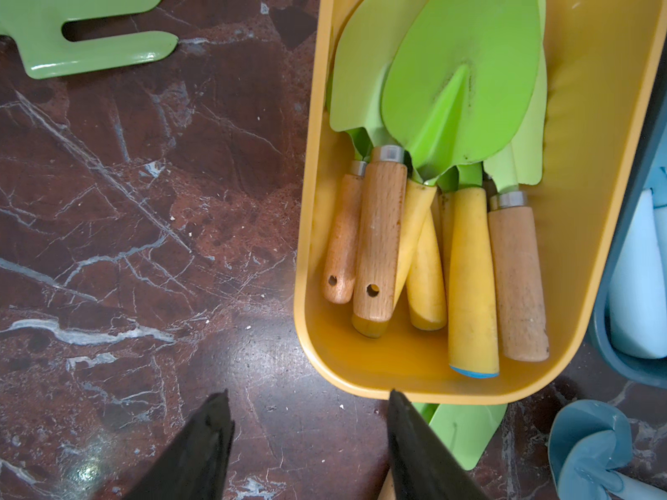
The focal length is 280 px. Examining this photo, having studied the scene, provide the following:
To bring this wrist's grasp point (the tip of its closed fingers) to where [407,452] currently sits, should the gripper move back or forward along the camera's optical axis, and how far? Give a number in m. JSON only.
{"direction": "back", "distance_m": 0.018}

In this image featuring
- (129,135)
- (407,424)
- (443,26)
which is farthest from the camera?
(129,135)

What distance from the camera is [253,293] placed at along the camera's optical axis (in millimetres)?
204

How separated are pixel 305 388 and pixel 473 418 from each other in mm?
143

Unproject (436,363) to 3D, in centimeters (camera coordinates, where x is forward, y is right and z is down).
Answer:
(18.6, 6.4, 6.7)

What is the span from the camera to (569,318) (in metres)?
0.174

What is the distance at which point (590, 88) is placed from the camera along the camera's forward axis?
0.174m

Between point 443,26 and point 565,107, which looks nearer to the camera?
point 443,26

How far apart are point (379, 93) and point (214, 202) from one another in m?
0.124

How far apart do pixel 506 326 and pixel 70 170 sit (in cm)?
28.7

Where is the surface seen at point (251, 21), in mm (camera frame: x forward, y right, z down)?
(175, -54, -138)

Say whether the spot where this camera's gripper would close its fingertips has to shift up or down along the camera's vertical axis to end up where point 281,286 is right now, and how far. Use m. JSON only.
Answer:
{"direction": "up", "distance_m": 0.025}

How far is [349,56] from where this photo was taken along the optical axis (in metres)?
0.164

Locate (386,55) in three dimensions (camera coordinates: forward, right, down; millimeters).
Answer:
(161, 29, -103)

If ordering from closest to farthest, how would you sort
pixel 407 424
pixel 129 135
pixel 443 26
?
1. pixel 407 424
2. pixel 443 26
3. pixel 129 135

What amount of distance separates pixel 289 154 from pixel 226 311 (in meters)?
0.117

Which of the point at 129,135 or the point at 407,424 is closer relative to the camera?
the point at 407,424

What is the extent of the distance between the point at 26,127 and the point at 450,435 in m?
0.377

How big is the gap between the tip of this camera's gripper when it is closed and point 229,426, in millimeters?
30

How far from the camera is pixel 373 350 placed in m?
0.188

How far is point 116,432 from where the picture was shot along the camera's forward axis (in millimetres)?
205

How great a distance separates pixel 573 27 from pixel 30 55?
323 millimetres

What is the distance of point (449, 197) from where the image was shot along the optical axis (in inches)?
7.45

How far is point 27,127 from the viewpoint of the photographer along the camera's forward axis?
0.532ft

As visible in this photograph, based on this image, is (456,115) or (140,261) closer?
(456,115)

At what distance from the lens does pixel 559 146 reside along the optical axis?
188 mm

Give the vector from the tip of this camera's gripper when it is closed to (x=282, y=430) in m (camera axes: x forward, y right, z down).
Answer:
(0.131, -0.034, 0.088)
